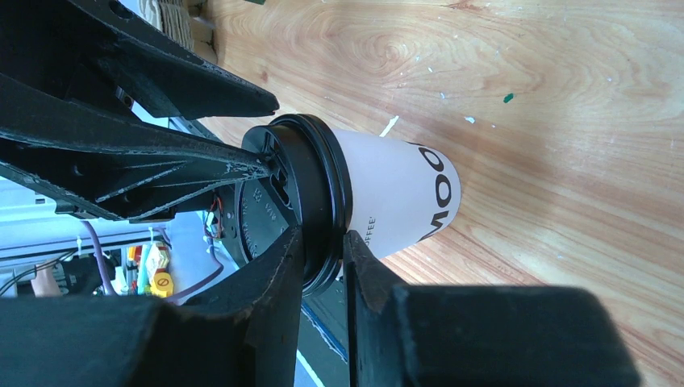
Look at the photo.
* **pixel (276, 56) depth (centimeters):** 38.5
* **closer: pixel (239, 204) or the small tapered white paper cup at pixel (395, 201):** small tapered white paper cup at pixel (395, 201)
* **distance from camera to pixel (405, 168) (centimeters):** 17.9
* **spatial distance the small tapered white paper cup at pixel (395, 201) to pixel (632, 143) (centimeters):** 10.7
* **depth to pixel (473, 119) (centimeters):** 21.0
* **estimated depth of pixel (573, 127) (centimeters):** 16.9
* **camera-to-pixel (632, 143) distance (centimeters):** 15.2
